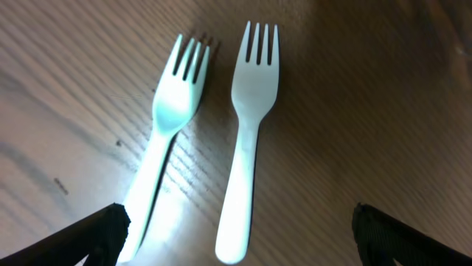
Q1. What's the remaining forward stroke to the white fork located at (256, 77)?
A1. Roughly 2.6 in.

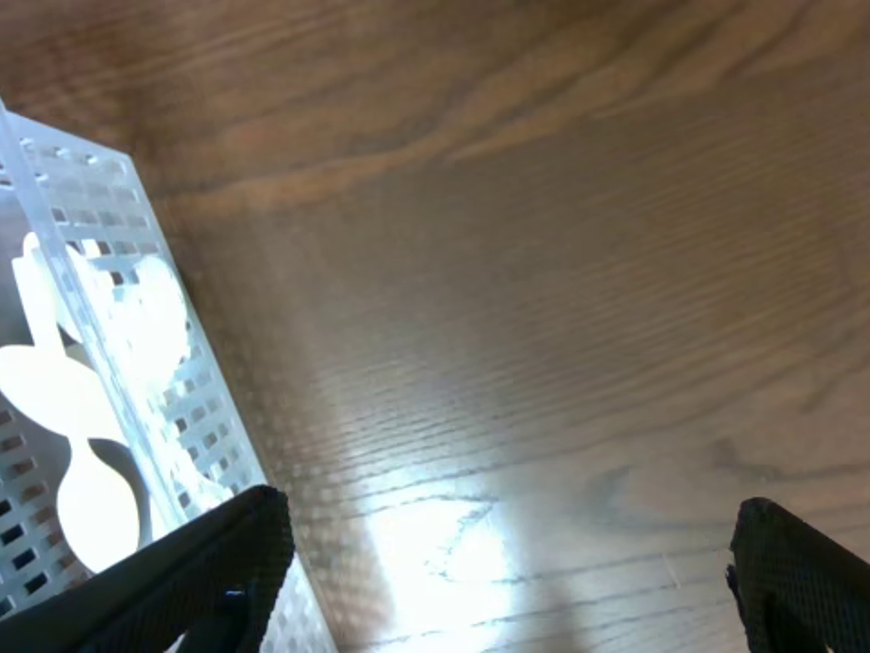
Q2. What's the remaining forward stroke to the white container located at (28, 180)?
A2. Roughly 5.6 in.

